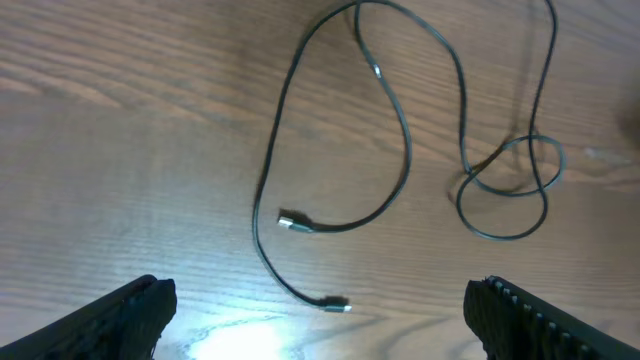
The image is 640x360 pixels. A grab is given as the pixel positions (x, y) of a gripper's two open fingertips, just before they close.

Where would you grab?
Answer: [[299, 241], [308, 212]]

